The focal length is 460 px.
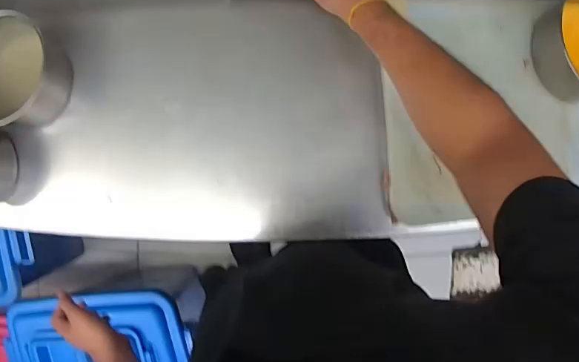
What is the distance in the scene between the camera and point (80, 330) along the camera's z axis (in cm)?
58.0

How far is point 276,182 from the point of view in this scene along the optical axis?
674 mm

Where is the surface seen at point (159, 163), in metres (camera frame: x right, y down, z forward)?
(-0.197, -0.026, 0.679)

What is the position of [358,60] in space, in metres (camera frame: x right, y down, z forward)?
(0.107, -0.177, 0.663)

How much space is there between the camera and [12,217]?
26.02 inches

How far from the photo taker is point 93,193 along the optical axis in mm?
673

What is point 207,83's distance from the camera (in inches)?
26.47

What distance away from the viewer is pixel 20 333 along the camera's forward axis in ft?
3.046

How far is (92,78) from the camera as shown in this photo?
67.3 centimetres

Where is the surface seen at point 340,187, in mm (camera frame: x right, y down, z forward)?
(75, 11, 677)

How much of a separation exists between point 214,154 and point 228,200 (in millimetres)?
71

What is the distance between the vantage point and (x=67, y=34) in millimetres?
663

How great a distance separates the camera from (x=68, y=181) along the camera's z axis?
2.212 feet
